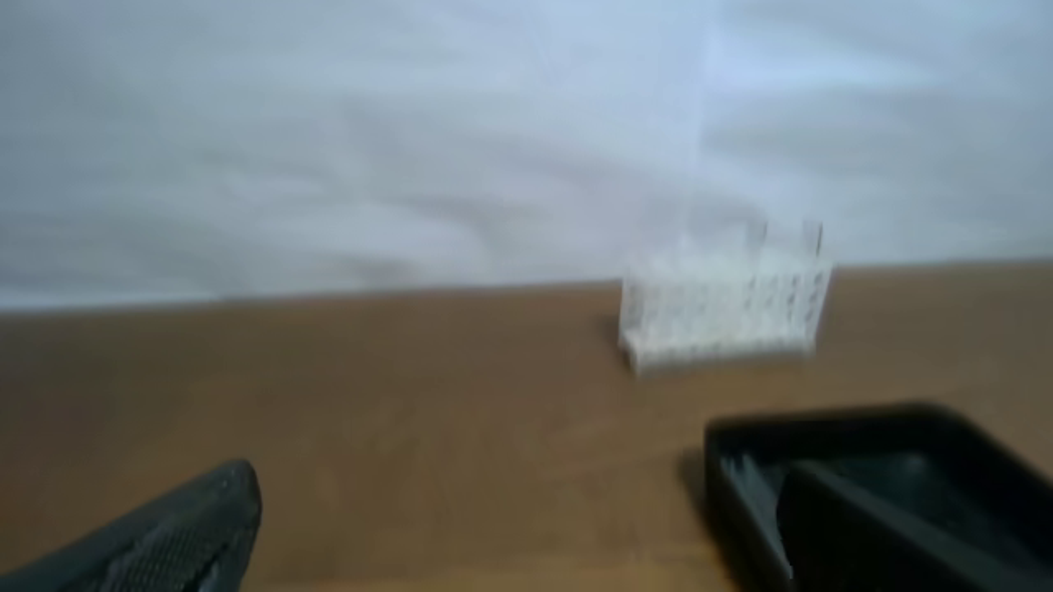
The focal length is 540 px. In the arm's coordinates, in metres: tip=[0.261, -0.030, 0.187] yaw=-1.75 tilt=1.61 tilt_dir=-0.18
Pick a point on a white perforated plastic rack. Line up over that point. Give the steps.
White perforated plastic rack: pixel (714, 305)
Where the gripper would land: below the image
Gap right in the image ≈ 0.155 m
Gap up in the image ≈ 0.368 m
Image right, in the arm's axes = (cos(yaw), sin(yaw)) = (cos(-1.75), sin(-1.75)) = (-0.178, -0.984)
Image up, in the arm's axes = (-sin(yaw), cos(yaw)) = (0.984, -0.178)
Move = gap right × image right + gap up × image up = 0.155 × (-0.178, -0.984) + 0.368 × (0.984, -0.178) = (0.335, -0.218) m
Target = tip + move = (0.261, -0.030) + (0.335, -0.218) = (0.596, -0.248) m
Distance to move = √(0.335² + (-0.218)²) = 0.400 m
Already lined up (within 0.02 m)? 0.400 ≥ 0.02, so no
